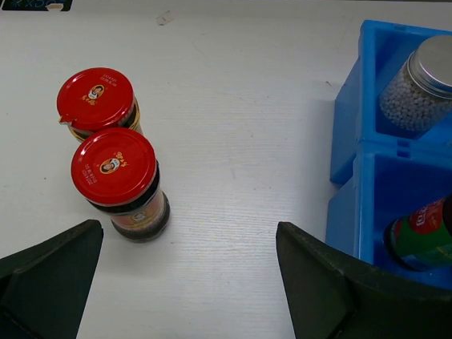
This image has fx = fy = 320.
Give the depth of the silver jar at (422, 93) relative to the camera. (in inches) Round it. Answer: 10 in
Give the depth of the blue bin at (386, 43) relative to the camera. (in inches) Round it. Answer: 13 in
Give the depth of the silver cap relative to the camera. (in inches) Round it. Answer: 10 in
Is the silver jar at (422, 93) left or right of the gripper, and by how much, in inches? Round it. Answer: Right by 8 in
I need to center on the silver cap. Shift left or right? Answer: Right
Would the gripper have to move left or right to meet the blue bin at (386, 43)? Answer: Right
